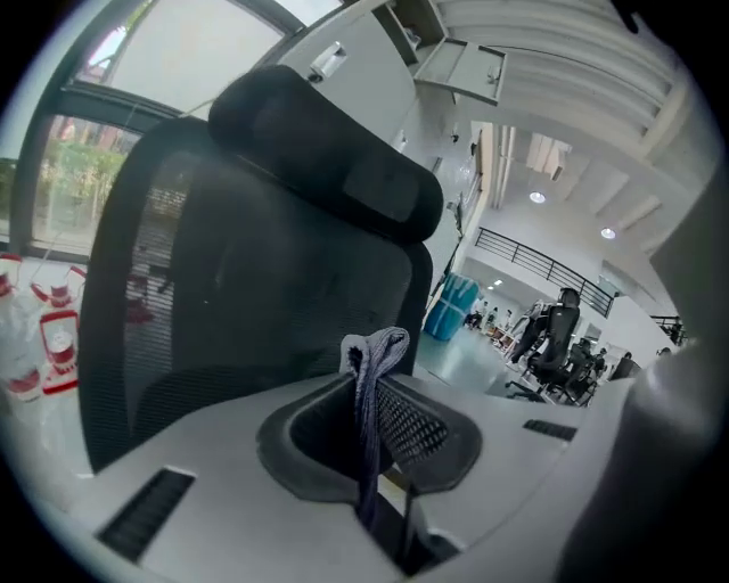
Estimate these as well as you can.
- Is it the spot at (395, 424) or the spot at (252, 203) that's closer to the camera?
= spot at (395, 424)
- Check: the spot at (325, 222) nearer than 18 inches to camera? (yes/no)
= yes
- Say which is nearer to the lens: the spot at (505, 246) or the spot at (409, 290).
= spot at (409, 290)
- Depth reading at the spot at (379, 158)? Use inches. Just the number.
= 9.8
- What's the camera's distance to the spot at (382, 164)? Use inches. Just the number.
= 9.9
